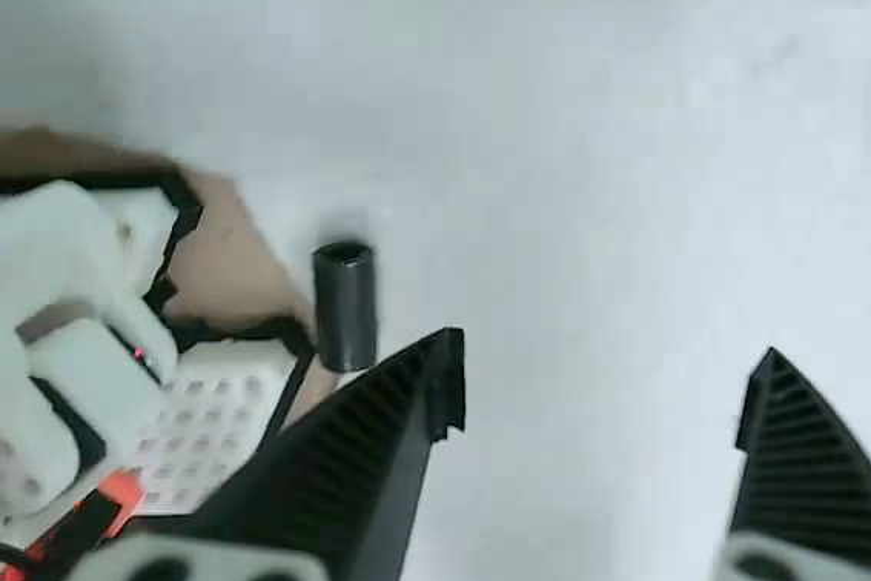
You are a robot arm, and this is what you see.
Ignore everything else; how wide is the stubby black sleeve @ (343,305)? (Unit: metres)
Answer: 0.016 m
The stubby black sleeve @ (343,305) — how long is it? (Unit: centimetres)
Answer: 3.8 cm
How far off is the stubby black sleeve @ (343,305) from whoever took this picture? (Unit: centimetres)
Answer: 19.1 cm
